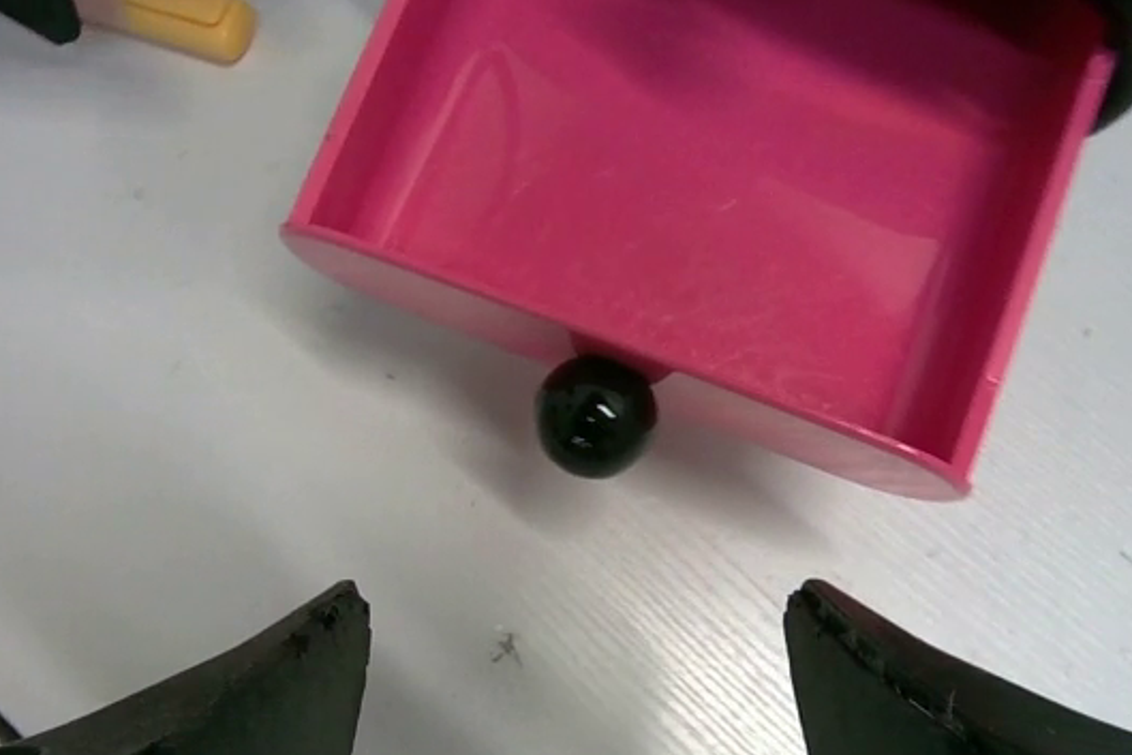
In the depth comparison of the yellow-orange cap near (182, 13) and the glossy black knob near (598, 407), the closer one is the glossy black knob.
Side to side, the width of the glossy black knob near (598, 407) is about 1.1 inches.
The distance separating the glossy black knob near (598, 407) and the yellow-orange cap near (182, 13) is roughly 9.1 inches.
